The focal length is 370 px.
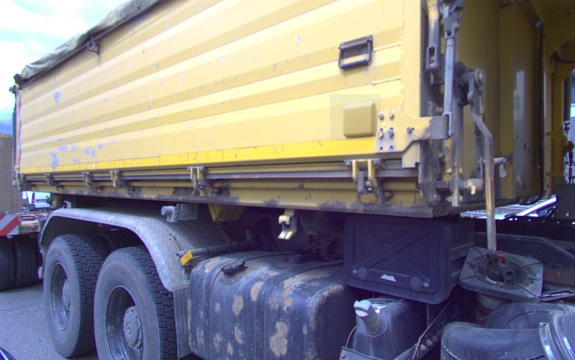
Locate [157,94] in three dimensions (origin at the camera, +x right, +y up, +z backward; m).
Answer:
(-0.62, 0.39, -1.80)

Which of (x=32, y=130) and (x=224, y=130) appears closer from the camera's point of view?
(x=224, y=130)

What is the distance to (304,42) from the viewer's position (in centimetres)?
138

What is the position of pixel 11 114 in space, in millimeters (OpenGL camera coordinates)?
(-3087, 713, -4335)

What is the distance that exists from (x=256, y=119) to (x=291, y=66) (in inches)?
12.3

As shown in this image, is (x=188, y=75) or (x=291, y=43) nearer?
(x=291, y=43)

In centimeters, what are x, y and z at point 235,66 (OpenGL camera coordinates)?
(-22, 46, -156)

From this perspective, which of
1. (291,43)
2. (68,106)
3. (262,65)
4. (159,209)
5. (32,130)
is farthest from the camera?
(32,130)

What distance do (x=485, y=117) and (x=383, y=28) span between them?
46cm

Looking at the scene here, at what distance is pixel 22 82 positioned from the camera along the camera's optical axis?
409cm

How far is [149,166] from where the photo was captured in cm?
242

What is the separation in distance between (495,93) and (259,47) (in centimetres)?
86

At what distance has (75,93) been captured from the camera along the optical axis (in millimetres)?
2923

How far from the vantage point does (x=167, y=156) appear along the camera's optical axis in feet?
7.00

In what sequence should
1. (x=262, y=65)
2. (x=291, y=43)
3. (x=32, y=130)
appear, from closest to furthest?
1. (x=291, y=43)
2. (x=262, y=65)
3. (x=32, y=130)

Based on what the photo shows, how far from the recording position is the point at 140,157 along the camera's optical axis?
2150 millimetres

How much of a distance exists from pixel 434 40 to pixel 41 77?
3.68 metres

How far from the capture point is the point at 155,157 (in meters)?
2.02

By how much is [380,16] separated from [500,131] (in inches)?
20.5

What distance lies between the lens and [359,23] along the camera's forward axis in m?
1.23

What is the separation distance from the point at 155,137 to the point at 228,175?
0.59 metres

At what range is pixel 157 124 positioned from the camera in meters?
1.77

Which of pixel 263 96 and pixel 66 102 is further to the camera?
pixel 66 102
